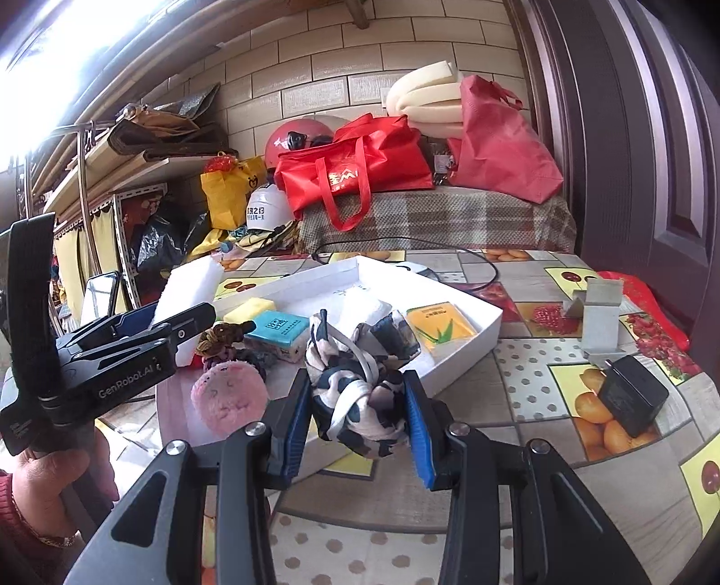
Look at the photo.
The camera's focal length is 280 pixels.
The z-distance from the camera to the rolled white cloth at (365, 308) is 0.23 m.
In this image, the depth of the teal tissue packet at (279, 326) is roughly 0.27 m.
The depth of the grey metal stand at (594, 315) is 0.22 m.
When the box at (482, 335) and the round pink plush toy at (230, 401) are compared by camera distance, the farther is the box.
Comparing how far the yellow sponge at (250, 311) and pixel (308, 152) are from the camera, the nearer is the yellow sponge at (250, 311).
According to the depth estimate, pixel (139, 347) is 0.11 m from the camera.
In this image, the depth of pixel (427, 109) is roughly 0.59 m.
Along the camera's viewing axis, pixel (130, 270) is 0.81 m out.
